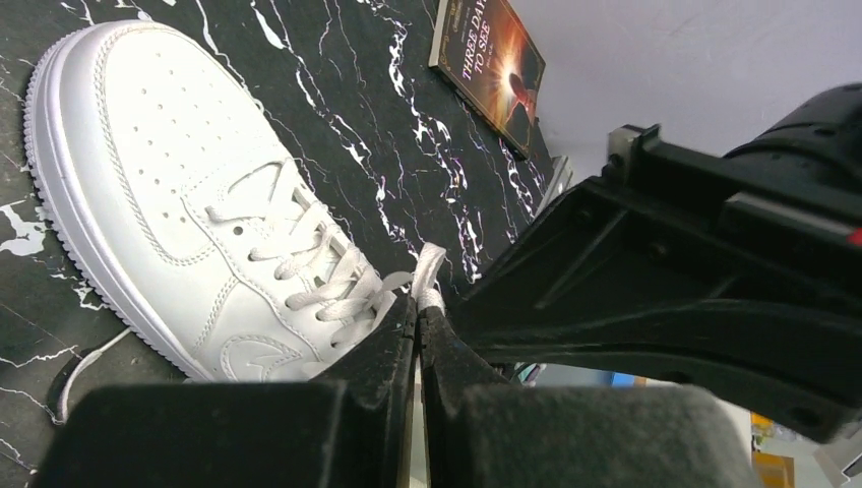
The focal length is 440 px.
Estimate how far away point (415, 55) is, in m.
0.405
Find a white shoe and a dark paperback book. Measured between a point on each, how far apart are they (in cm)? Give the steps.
White shoe: pixel (210, 249), depth ≈ 18.8 cm
Dark paperback book: pixel (486, 58), depth ≈ 48.9 cm
Gap across the image ≈ 26.7 cm
Depth gap = 48.9 - 18.8 = 30.1 cm
Total distance = √(gap across the image² + depth gap²) = √(26.7² + 30.1²) = 40.2 cm
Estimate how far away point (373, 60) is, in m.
0.361
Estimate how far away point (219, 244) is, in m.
0.188
